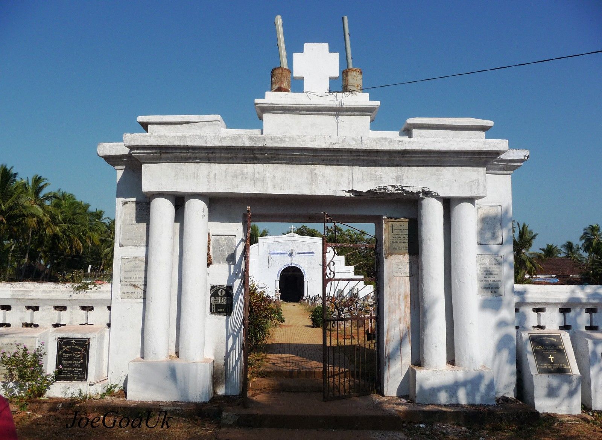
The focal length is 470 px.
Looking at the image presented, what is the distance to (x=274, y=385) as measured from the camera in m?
7.17

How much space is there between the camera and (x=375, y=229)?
7.27 meters

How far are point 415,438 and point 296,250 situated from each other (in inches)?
956

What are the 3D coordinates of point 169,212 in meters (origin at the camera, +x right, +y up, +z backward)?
(-1.80, 0.10, -6.46)

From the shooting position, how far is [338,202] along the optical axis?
6.83 m

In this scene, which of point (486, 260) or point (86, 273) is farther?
point (86, 273)

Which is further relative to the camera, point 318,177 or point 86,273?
point 86,273

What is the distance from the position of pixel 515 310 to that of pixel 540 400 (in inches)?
50.6

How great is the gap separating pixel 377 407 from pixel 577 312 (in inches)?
134

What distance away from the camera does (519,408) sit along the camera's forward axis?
6.09 m

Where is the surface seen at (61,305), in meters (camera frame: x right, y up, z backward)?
(-3.44, -1.22, -6.76)

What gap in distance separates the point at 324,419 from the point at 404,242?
2.60 m

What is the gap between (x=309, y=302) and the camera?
28.2 meters

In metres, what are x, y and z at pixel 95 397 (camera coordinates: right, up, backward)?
(-2.71, -2.35, -6.23)

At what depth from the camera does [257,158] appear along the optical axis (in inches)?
251

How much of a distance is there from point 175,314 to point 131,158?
230cm

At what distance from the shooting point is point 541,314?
6.97m

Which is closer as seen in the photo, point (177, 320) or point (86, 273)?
point (177, 320)

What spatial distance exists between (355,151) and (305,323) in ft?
42.8

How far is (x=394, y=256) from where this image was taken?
6691 millimetres

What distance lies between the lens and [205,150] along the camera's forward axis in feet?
20.7
